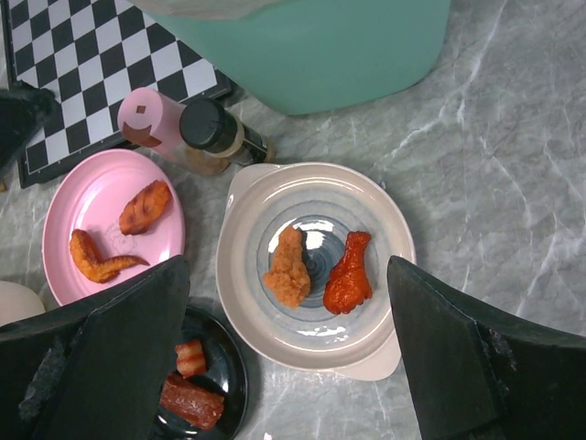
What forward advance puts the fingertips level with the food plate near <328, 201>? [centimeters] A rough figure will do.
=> Close to 15 cm.
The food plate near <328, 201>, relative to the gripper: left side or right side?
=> Right!
